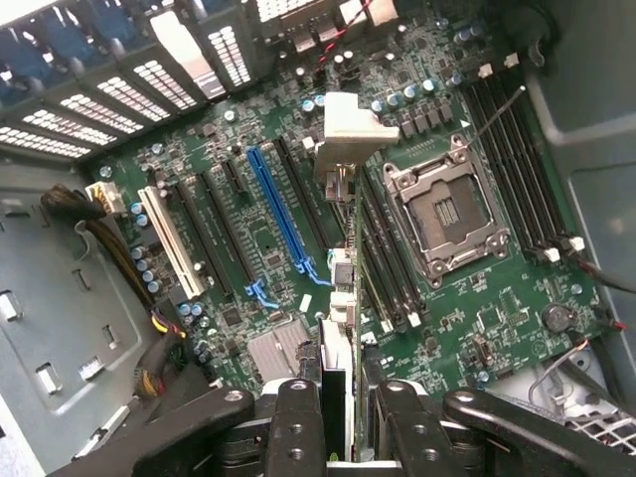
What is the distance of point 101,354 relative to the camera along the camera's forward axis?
0.224 m

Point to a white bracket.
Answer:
[353,129]

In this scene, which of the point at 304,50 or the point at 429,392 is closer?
the point at 304,50

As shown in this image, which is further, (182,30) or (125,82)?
(125,82)

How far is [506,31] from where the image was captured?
0.286 m

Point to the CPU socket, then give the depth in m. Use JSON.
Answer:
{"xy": [447, 214], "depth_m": 0.298}

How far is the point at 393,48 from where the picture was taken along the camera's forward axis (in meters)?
0.286

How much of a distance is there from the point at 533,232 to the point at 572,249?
2.9 centimetres

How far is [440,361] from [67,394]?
0.825ft

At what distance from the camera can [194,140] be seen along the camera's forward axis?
0.287 meters

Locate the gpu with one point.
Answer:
(339, 328)

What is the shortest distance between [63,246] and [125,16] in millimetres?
138

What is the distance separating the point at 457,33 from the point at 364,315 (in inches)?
8.70

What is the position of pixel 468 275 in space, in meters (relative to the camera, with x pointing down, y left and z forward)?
(0.025, -0.118, 0.304)

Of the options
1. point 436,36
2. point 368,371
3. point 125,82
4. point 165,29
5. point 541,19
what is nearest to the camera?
point 368,371

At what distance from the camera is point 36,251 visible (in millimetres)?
208

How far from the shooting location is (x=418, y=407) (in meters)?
0.098

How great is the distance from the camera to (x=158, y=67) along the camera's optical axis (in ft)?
0.657

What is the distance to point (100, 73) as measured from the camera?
18.2 centimetres

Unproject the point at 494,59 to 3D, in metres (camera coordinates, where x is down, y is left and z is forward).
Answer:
(-0.136, -0.131, 0.285)

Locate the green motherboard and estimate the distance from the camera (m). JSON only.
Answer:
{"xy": [477, 308], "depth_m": 0.306}
